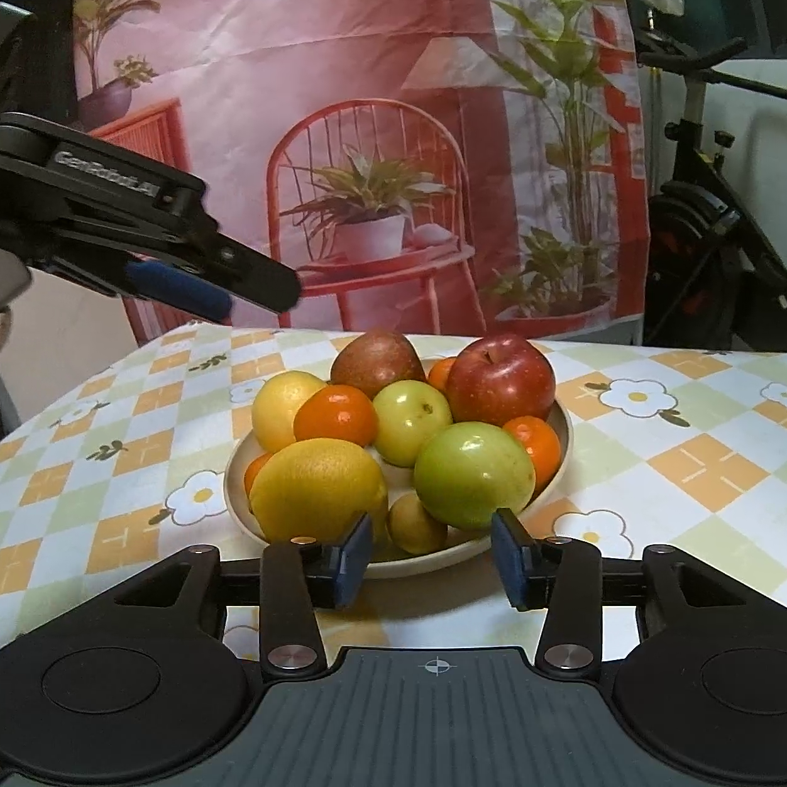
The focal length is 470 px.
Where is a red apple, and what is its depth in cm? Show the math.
Pixel: (501, 379)
Edges: (444, 383), (554, 376)
Size in pixels = √((554 − 444)² + (383 − 376)²) = 110 px
Real size ≈ 6.0 cm
Distance from the camera = focal length × real size ÷ size in pixels = 470 × 6.0 ÷ 110 = 25.6 cm
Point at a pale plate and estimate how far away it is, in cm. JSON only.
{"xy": [566, 447], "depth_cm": 22.9}
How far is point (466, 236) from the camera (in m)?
0.96
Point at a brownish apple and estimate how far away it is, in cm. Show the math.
Pixel: (378, 360)
Edges: (330, 379), (415, 350)
Size in pixels = √((415 − 330)² + (379 − 350)²) = 90 px
Real size ≈ 5.6 cm
Distance from the camera = focal length × real size ÷ size in pixels = 470 × 5.6 ÷ 90 = 29.2 cm
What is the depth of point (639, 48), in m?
0.83
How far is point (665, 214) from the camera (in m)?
1.07
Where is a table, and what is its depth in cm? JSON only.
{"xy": [737, 473], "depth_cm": 22.2}
